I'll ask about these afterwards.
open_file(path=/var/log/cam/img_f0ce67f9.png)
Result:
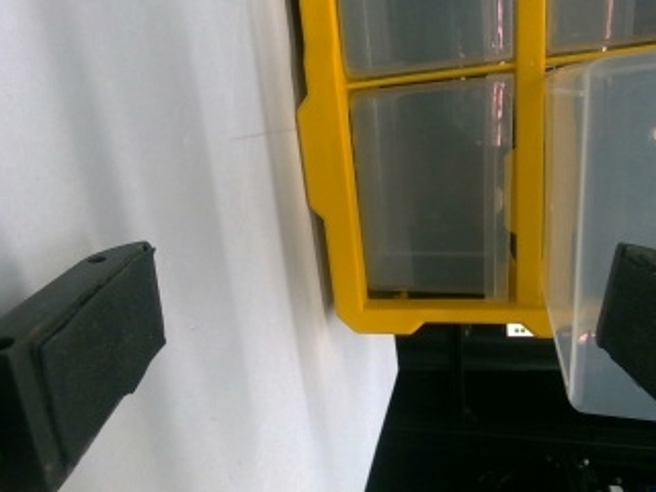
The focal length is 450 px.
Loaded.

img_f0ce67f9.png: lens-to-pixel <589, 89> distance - 12.5 cm
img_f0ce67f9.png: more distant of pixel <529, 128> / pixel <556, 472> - pixel <556, 472>
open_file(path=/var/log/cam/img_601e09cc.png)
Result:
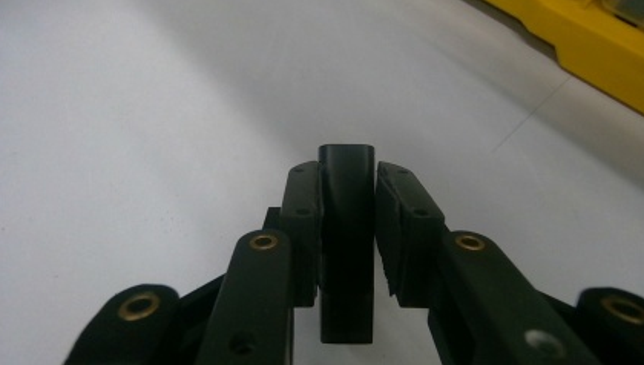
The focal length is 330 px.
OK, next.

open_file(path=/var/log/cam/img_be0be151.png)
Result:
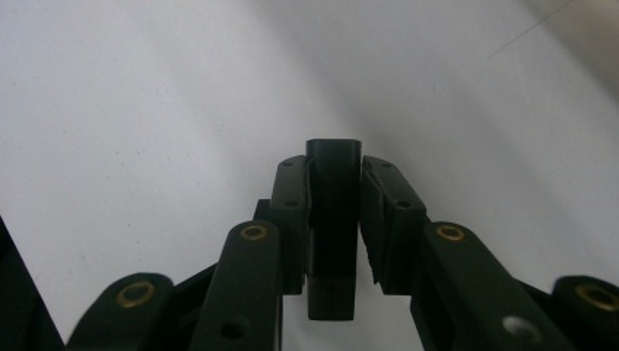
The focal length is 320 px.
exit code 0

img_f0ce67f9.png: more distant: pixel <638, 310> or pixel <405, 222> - pixel <405, 222>
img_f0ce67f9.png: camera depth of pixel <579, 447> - 112.5 cm
